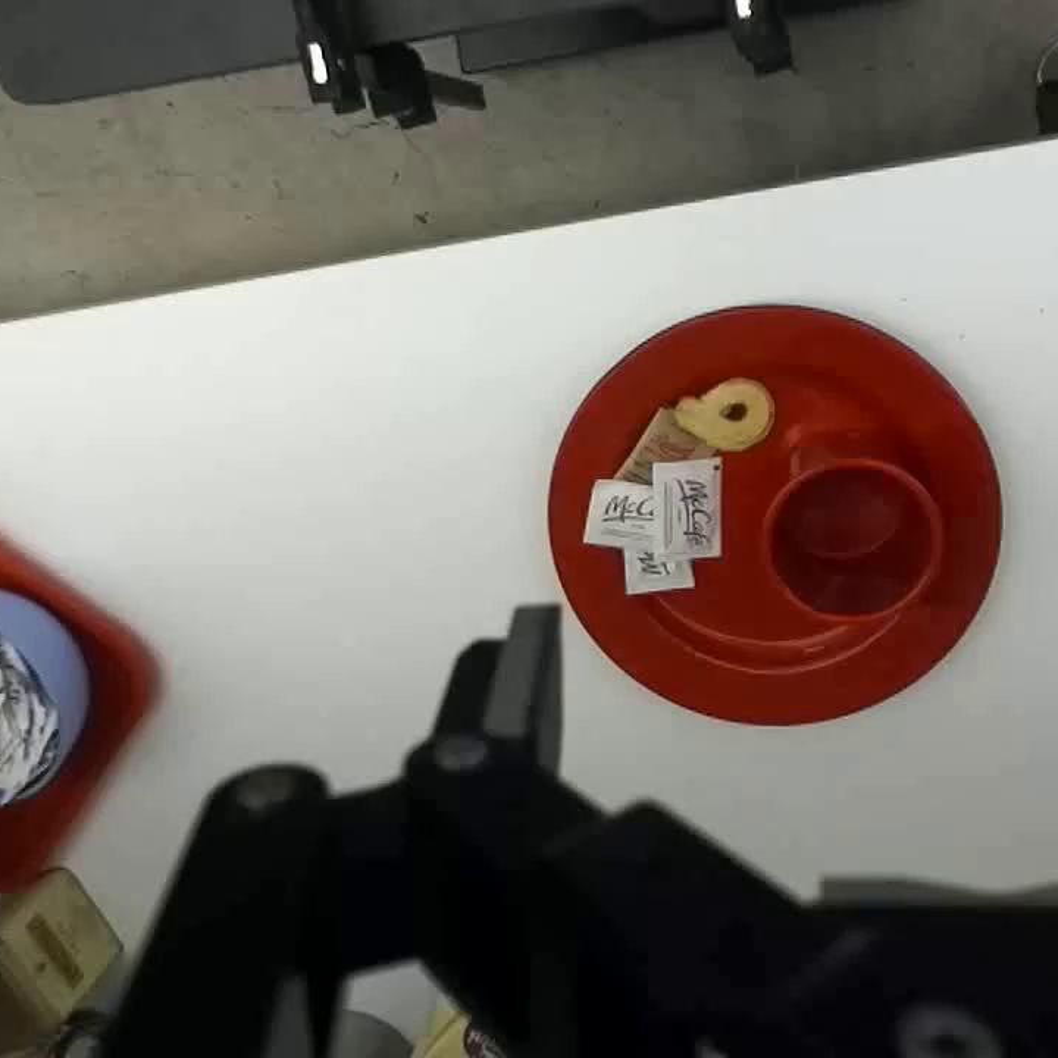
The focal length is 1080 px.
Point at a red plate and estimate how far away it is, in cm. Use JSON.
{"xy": [773, 697], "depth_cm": 66.8}
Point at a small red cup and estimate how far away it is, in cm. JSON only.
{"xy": [854, 540], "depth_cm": 62.9}
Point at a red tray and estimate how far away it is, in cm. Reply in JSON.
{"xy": [106, 678], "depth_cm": 73.9}
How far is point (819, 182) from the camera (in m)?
0.574
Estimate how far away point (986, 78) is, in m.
1.336
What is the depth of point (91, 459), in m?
0.700
